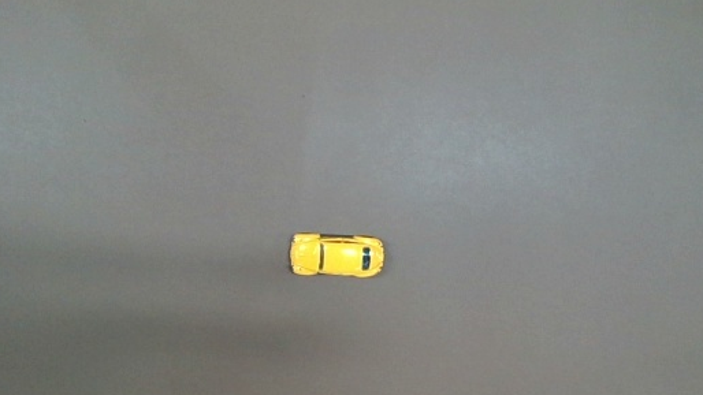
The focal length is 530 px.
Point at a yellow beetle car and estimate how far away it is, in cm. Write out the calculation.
Position in the image: (337, 256)
Edges: (289, 253), (384, 257)
Apparent span = √((384 - 289)² + (257 - 253)²) = 95 px
Real span ≈ 10.6 cm
Distance = focal length · real span / apparent span = 530 · 10.6 / 95 = 59.1 cm
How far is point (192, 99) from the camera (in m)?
0.59
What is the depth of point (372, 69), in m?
0.59
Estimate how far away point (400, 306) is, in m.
0.62
